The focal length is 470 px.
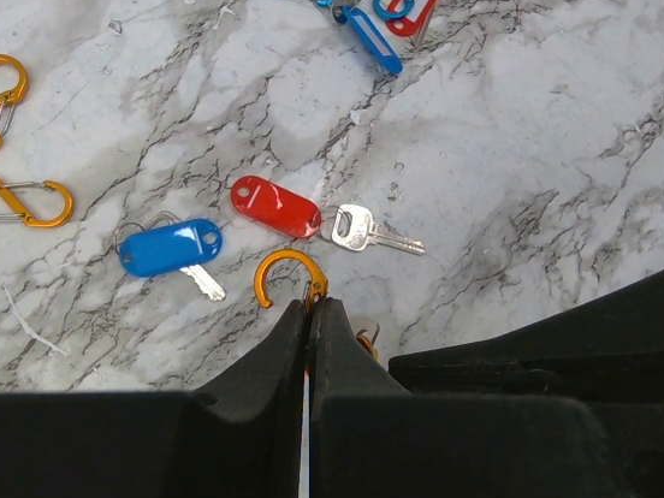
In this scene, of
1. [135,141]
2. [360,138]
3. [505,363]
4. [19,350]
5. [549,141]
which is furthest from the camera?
[549,141]

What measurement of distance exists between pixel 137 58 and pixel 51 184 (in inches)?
3.10

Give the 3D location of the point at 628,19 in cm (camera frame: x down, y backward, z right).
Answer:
(-15.6, -31.6, 20.1)

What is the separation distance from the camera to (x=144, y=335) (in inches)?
8.87

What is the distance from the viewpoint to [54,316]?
218mm

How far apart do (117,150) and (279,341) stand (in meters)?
0.176

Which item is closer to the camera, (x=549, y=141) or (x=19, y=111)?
(x=19, y=111)

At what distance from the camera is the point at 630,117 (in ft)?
0.997

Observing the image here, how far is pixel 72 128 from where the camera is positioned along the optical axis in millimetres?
232

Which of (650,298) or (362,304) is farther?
(362,304)

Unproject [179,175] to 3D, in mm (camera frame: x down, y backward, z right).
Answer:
(-37, -239, -77)

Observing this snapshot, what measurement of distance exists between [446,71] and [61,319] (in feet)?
0.808

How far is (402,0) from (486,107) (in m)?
0.081

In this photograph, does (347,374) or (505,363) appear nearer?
(347,374)

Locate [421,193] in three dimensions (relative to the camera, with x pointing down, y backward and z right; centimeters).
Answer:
(-3.1, -26.5, 5.0)

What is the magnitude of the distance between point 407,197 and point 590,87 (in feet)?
0.494

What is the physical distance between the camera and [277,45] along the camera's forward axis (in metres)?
0.260

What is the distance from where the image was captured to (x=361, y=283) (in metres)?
0.251

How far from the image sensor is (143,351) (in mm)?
224

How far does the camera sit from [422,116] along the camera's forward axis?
0.272m

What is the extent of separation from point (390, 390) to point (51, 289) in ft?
0.658

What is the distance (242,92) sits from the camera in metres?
0.252

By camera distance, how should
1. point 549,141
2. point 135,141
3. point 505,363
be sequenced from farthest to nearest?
point 549,141 > point 135,141 > point 505,363
